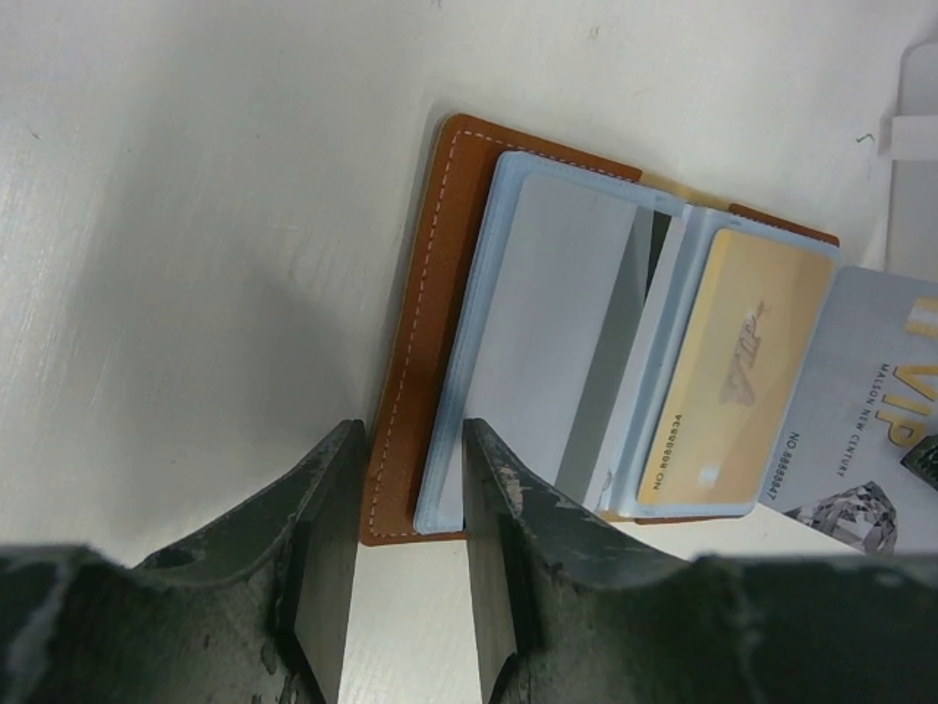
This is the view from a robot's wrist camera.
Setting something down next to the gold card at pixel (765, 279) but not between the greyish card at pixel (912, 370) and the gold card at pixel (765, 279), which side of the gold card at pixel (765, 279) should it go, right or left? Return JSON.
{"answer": "left"}
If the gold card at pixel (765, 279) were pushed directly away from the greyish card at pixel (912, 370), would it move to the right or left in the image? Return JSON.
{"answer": "left"}
